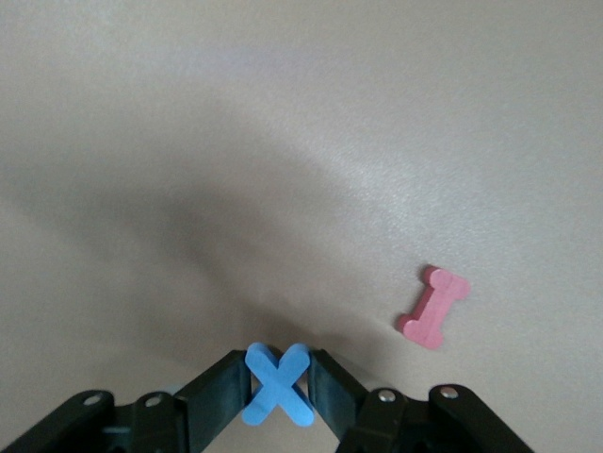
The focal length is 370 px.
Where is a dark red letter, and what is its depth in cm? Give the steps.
Position in the image: (433, 307)
Opposite edges: (414, 342), (450, 273)
Span in the image = sqrt((450 - 414)^2 + (342 - 273)^2) = 78 px
Real span ≈ 3.2 cm
Depth = focal length * real span / span in the image = 370 * 3.2 / 78 = 15.2 cm
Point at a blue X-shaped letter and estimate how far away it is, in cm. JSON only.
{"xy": [278, 386], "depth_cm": 13.7}
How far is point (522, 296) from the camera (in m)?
0.155
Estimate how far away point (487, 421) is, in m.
0.089
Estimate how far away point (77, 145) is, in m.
0.147
